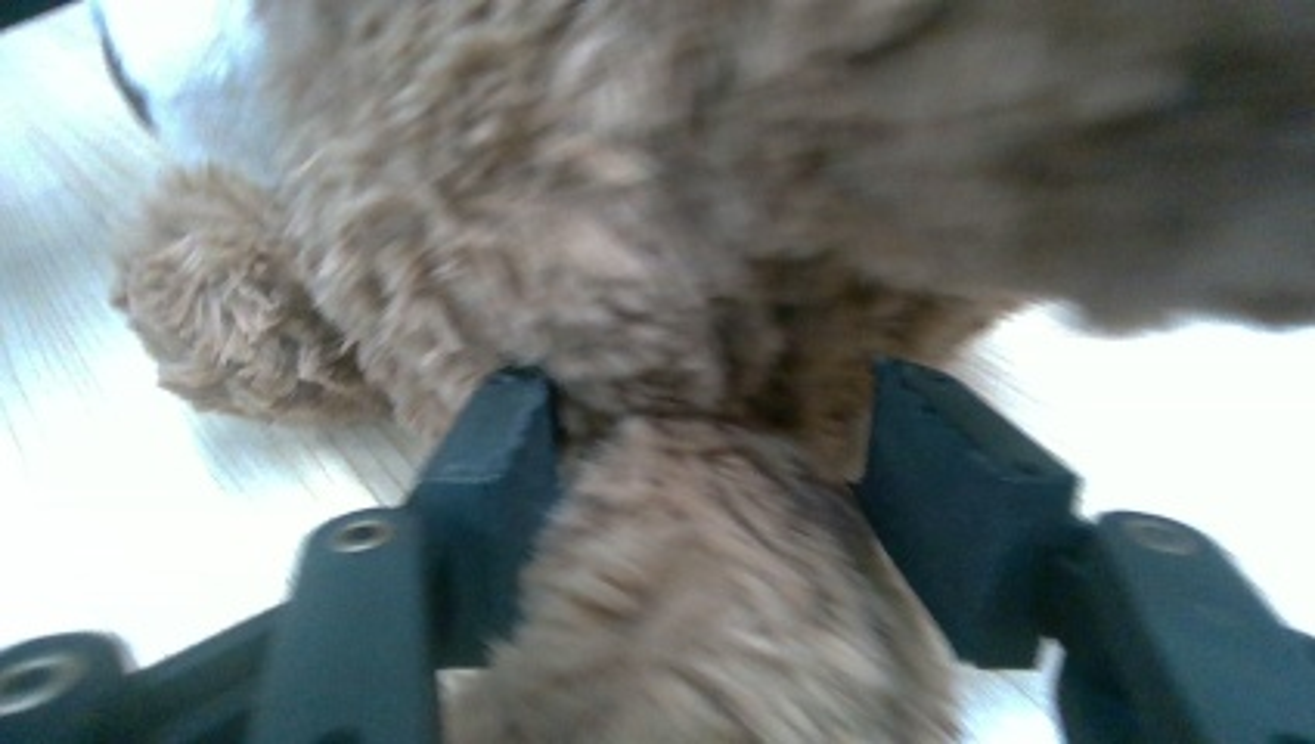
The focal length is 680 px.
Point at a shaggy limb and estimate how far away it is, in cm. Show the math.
Pixel: (252, 358)
Edge pixels: (158, 186), (286, 420)
Size in pixels = sqrt((286 - 158)**2 + (420 - 186)**2) = 267 px
Actual size ~ 5.9 cm
Distance = focal length * actual size / size in pixels = 680 * 5.9 / 267 = 15.0 cm
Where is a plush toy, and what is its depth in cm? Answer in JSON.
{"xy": [683, 199], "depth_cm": 8.3}
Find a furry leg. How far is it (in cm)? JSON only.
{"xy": [727, 627], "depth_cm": 7.4}
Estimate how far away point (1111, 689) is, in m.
0.064
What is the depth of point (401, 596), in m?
0.061
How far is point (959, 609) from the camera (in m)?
0.077
